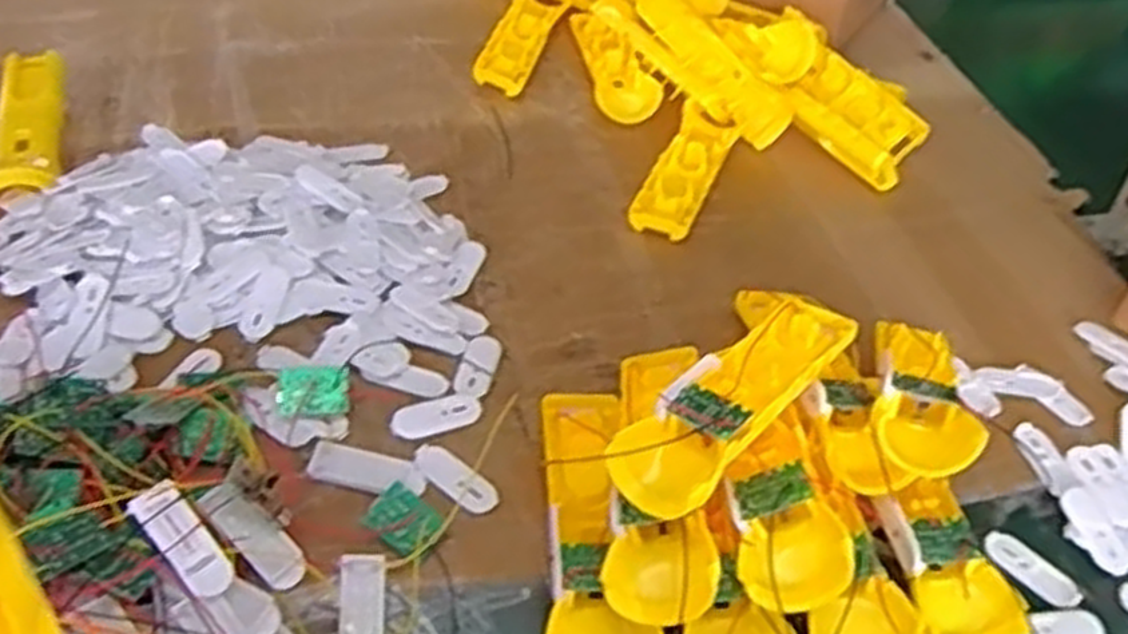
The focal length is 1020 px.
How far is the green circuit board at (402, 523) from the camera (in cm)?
49.6
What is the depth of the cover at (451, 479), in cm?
52.9
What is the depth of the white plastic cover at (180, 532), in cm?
44.9
